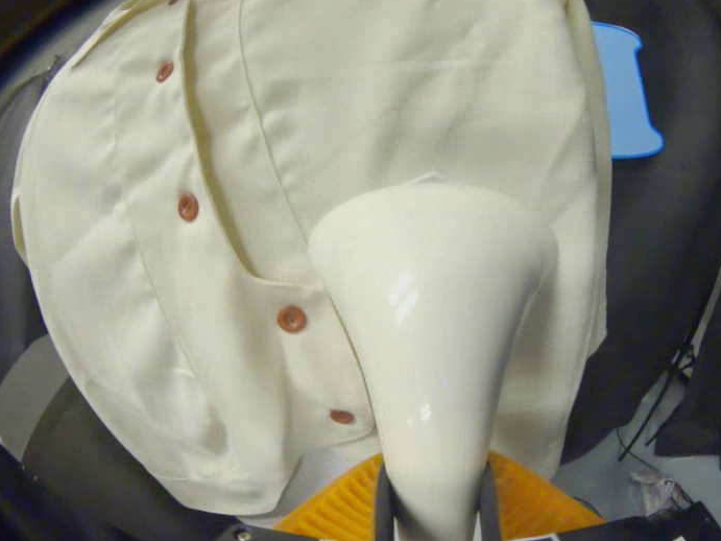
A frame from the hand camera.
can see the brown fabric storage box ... N
the garment steamer at column 430, row 345 distance from viewpoint (inches) ... 4.3
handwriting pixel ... not found
Distance (point column 315, row 164, the shirt at column 308, row 136) (inches) ... 0.6
